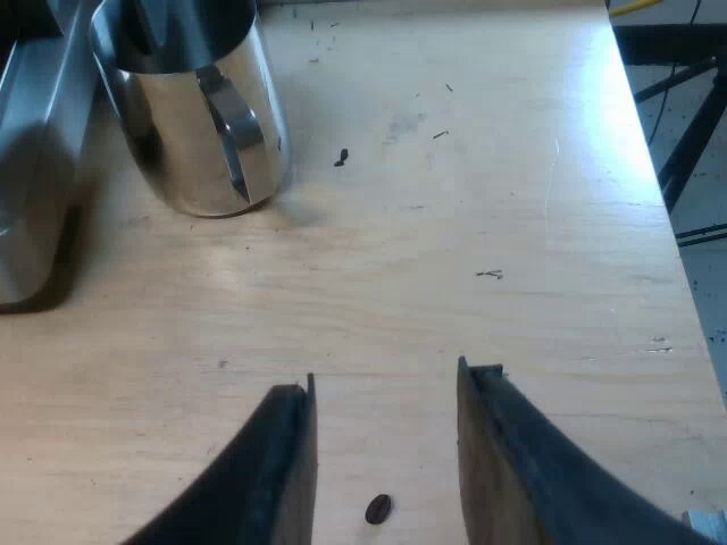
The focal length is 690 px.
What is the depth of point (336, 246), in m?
0.340
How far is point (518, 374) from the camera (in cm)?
30.0
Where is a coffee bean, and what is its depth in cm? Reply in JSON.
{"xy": [378, 508], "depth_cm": 27.0}
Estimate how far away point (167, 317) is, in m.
0.323
